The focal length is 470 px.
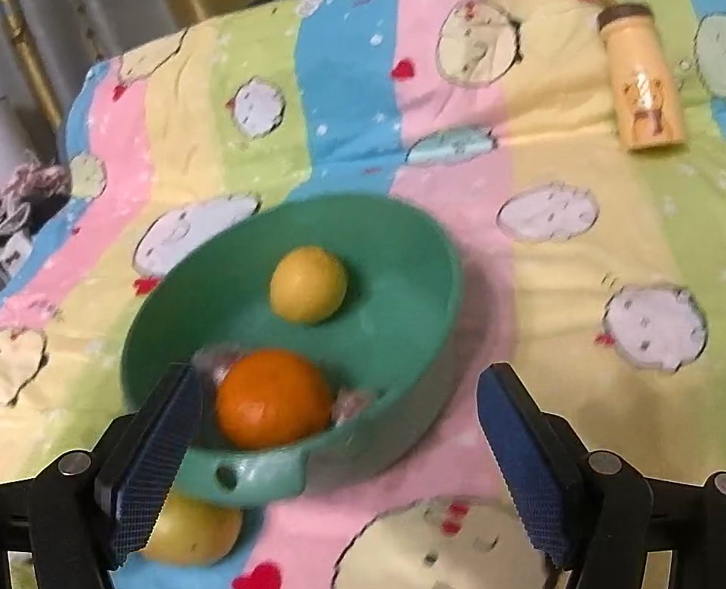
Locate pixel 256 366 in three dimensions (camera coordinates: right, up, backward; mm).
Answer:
(-60, -41, -257)

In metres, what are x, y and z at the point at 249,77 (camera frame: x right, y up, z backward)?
(-0.140, 0.268, -0.520)

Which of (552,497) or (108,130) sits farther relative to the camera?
(108,130)

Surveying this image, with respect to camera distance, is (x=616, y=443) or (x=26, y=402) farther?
(x=26, y=402)

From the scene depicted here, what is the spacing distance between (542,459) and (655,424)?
0.586ft

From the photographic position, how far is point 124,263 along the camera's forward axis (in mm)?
506

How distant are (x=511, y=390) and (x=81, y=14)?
1.246 meters

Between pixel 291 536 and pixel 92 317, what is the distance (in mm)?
342

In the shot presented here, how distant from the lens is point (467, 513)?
0.686ft

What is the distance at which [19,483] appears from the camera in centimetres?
6.6

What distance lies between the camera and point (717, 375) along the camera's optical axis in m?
0.208

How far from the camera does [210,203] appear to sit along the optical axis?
555 mm

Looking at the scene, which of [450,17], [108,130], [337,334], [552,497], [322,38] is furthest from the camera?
[108,130]

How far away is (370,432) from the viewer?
0.193 m

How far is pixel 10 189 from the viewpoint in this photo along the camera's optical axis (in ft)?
2.262

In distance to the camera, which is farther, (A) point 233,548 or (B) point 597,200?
(B) point 597,200

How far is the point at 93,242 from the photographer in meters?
0.568

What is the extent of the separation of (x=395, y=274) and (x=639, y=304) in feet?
0.554

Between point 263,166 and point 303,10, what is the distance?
0.686ft

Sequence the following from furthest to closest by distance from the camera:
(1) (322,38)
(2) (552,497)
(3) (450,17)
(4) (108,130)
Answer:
(4) (108,130), (1) (322,38), (3) (450,17), (2) (552,497)

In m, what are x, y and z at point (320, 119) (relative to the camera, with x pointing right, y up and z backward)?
(-0.050, 0.208, -0.525)

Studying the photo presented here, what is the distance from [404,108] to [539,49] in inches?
6.48

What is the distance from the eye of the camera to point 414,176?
1.518 ft
